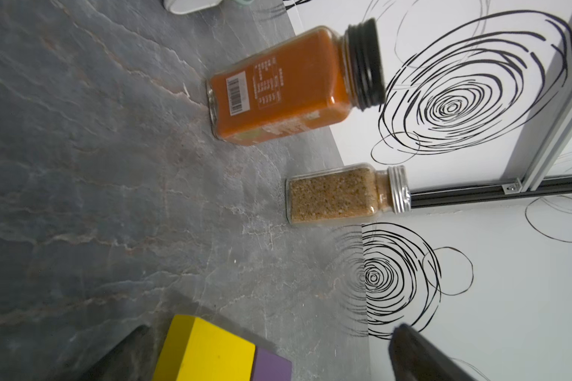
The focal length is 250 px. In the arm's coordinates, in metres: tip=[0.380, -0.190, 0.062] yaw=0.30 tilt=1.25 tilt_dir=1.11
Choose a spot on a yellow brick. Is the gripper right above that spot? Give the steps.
Yellow brick: at (204, 364)
Where the gripper would land: (182, 325)
Offset right in the picture ~ 0.013 m
Offset up in the picture ~ -0.018 m
Picture right, in the arm's axes = (cos(yaw), sin(yaw)) = (cos(0.30), sin(0.30)) = (0.955, 0.296)
Picture up, in the arm's axes = (-sin(yaw), cos(yaw)) = (-0.296, 0.955)
Move = offset right * picture right + offset up * picture up = 0.013 * (0.955, 0.296) + (-0.018) * (-0.296, 0.955) = (0.018, -0.013) m
Target = tip + move = (0.380, -0.190) + (0.018, -0.013) = (0.398, -0.203) m
Length of the move = sqrt(0.018**2 + (-0.013)**2) = 0.022 m
Lined up (within 0.02 m)? 0.022 >= 0.02, so no
